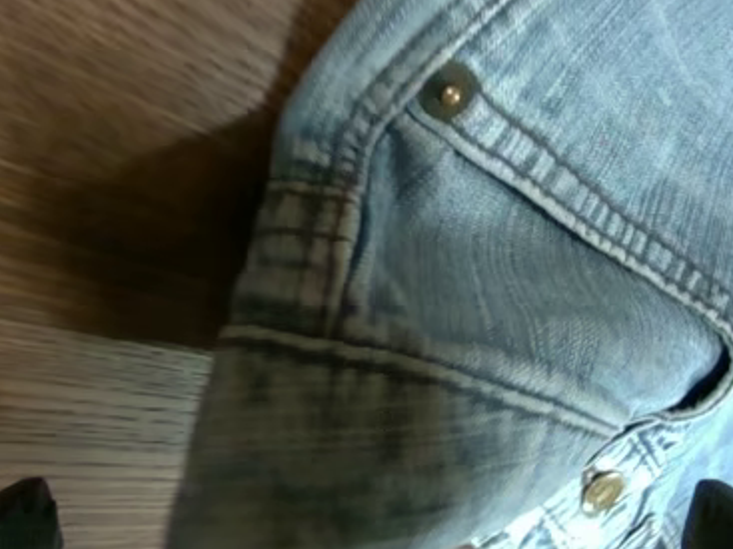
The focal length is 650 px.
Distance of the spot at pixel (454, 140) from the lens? Roughly 11.0 centimeters from the viewpoint.
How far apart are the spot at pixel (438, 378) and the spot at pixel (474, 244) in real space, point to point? It comes to 2.8 centimeters.
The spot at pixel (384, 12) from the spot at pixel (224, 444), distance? It's about 6.9 centimeters.
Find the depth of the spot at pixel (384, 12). I'd estimate 10.1 centimeters.
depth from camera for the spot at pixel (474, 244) That's 11.6 centimeters.
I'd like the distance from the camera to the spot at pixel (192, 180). 10.6 centimeters or so.
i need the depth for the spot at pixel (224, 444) I'd say 9.2 centimeters.
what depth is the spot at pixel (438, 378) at The camera is 10.0 centimeters from the spot at pixel (438, 378).
